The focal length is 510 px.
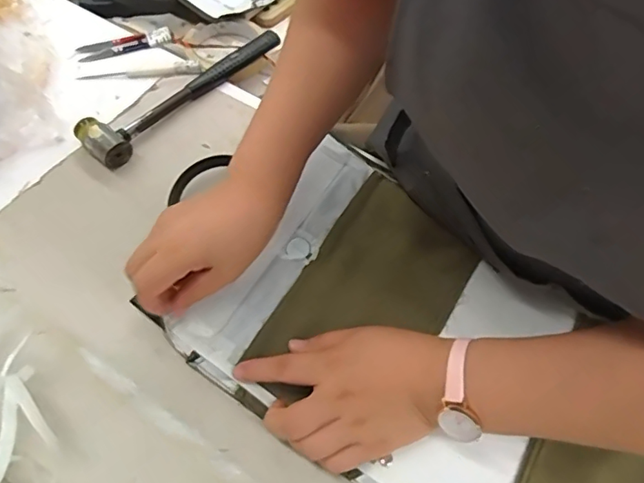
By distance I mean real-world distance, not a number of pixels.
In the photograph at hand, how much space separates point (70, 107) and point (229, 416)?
0.35 metres

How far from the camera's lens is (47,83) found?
1.749 feet

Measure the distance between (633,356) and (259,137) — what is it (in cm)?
27.2

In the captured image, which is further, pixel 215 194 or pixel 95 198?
pixel 95 198

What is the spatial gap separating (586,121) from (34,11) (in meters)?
0.63

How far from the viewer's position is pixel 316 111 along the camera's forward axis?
37.9 cm

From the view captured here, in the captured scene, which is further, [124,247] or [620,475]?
[124,247]

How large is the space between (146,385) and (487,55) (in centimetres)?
33.1

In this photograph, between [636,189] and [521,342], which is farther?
[521,342]

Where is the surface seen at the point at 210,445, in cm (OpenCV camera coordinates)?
(-7.9, 14.3, 37.7)

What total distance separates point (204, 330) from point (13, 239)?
19.3 centimetres

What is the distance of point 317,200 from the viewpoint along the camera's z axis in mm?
467

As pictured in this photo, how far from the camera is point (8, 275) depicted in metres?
0.43

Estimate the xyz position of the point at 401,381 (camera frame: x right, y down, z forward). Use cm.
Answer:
(5.4, 9.4, 35.7)

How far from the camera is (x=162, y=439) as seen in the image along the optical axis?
377mm

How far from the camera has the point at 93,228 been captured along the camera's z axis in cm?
46.0

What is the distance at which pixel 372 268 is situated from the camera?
433 mm

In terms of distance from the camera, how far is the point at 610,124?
0.20 meters

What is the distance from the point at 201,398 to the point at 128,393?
2.16 inches

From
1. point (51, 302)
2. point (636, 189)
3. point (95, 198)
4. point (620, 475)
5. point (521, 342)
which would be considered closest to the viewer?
point (636, 189)

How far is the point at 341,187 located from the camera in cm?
47.1

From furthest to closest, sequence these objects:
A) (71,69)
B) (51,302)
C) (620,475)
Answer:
(71,69)
(51,302)
(620,475)

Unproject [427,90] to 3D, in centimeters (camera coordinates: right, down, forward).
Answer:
(5.2, -7.5, 24.7)
